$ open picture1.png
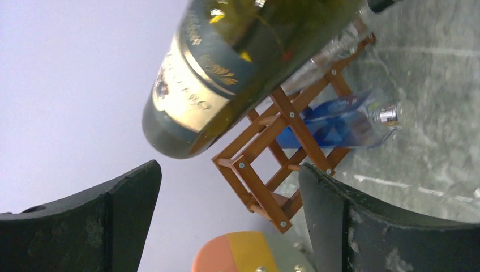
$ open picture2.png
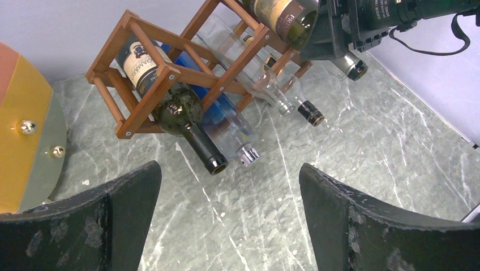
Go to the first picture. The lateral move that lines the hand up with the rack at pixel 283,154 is 0.09 metres right.
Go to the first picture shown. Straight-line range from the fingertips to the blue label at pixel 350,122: 0.23 metres.
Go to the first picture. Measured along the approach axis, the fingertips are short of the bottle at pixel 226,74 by 0.03 metres.
